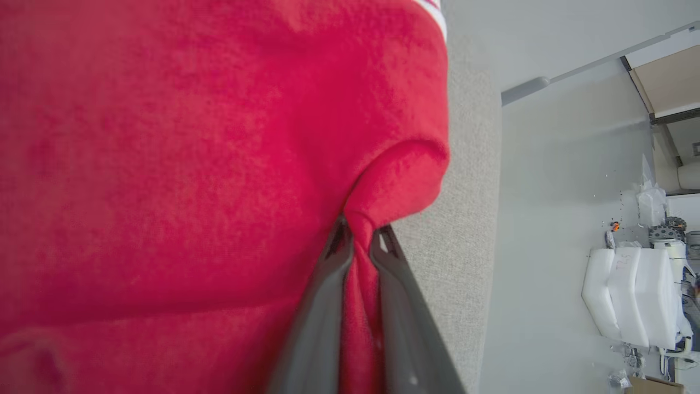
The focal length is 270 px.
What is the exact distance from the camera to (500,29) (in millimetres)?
576

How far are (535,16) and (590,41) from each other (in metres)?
0.148

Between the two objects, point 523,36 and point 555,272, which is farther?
point 555,272

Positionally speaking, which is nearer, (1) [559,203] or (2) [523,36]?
(2) [523,36]

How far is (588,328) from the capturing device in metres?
1.335

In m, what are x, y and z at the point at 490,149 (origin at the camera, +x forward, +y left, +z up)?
(0.255, -0.134, 0.045)

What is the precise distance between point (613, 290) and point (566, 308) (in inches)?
8.34

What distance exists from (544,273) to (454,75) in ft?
4.296

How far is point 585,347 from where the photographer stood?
1299 mm

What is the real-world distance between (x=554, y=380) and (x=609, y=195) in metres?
1.361

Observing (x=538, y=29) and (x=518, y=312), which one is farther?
(x=518, y=312)

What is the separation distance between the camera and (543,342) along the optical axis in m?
1.100

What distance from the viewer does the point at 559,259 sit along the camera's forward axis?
1.275 meters

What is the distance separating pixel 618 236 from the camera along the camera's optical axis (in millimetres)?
1708

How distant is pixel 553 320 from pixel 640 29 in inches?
45.18

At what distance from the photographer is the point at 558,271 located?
1.252 metres

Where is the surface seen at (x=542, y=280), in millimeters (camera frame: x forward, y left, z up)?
(1165, -851, -366)

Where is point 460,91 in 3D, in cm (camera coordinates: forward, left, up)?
(23.4, -9.7, 9.2)

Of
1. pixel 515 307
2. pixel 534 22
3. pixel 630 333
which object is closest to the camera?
pixel 534 22

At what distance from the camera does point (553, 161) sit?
1380 millimetres

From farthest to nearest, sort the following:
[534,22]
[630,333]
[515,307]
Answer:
[630,333] → [515,307] → [534,22]

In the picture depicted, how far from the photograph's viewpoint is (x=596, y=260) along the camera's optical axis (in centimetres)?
132.0

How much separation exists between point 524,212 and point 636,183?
1.905 metres
